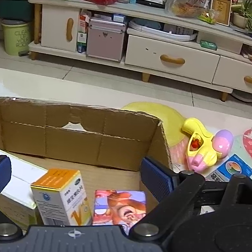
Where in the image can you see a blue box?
(231,168)

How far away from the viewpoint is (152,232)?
6.5cm

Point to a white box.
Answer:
(22,181)

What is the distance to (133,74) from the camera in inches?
58.29

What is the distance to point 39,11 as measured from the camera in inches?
49.17

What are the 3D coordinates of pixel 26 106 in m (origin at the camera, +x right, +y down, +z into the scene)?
(-0.119, -0.023, 0.272)

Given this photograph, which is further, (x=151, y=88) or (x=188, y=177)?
(x=151, y=88)

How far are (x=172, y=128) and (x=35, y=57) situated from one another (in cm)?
124.6

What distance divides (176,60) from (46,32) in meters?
0.76

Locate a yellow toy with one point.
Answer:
(204, 144)

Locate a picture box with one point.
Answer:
[120, 205]

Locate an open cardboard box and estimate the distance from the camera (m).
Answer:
[81,132], 0.294 m

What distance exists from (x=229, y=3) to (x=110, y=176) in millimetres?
1411

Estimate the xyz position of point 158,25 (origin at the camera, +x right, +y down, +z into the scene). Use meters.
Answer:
(0.200, -0.555, 1.275)

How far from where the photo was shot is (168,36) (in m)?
1.24

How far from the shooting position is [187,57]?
1.28 meters

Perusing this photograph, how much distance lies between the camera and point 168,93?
1.39 meters

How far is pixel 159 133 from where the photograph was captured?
0.28m

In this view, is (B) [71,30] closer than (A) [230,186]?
No

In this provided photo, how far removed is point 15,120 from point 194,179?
0.25 m

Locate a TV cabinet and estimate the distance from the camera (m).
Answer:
(155,45), 1.250 m

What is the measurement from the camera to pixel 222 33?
1.21 metres

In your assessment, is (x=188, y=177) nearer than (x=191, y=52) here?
Yes
